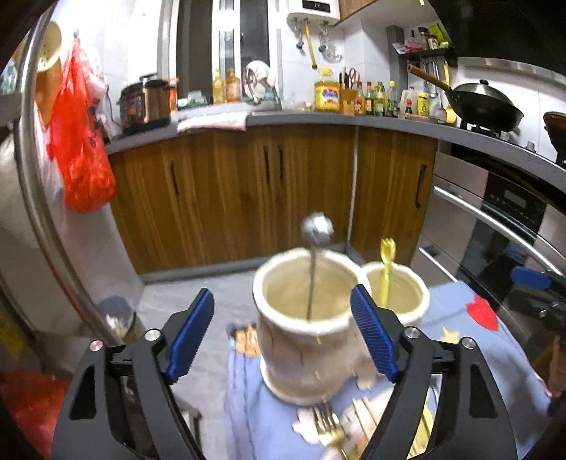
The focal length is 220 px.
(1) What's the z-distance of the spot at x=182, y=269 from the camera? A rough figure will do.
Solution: 106 cm or so.
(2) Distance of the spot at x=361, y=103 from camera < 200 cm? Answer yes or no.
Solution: yes
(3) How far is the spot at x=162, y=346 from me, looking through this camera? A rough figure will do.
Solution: It's roughly 7 cm from the lens.
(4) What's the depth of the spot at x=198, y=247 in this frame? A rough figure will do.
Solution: The depth is 102 cm.
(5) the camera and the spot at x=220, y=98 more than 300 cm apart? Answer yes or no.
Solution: no
